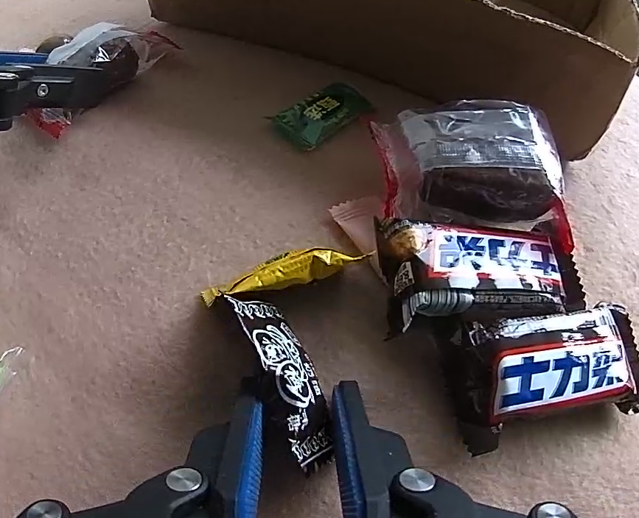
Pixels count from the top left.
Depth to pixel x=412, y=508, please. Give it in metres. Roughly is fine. 0.07
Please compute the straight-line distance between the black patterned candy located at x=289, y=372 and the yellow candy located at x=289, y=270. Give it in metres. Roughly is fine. 0.03
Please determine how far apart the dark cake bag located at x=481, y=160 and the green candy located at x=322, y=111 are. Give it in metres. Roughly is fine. 0.08
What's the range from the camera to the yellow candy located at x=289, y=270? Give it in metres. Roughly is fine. 0.13
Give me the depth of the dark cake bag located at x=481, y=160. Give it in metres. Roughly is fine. 0.14
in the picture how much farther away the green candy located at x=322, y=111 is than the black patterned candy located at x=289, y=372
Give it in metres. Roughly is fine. 0.07
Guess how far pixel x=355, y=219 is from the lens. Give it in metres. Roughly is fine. 0.16
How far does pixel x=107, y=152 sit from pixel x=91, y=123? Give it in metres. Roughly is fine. 0.03
